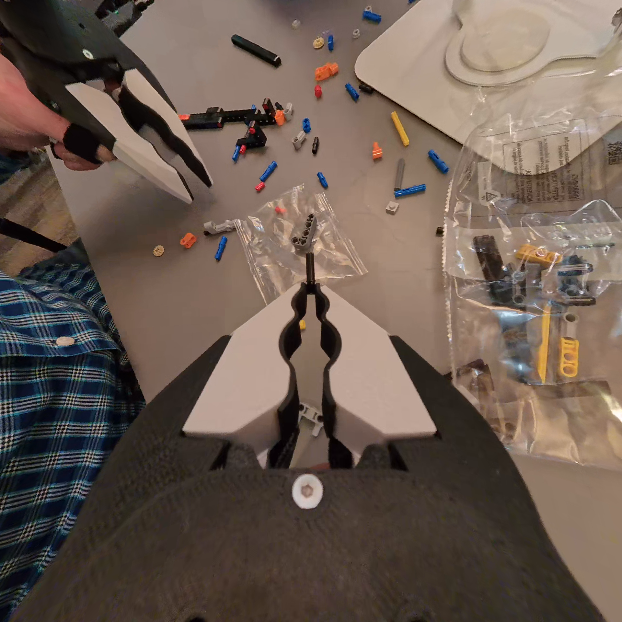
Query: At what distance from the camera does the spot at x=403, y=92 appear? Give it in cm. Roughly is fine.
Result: 24 cm
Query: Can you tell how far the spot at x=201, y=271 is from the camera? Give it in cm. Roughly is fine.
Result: 26 cm
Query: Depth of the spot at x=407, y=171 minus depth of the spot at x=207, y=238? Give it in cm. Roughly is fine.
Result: -5 cm
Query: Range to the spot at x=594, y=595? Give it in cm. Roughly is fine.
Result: 13 cm
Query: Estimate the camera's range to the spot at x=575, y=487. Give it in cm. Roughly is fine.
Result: 14 cm
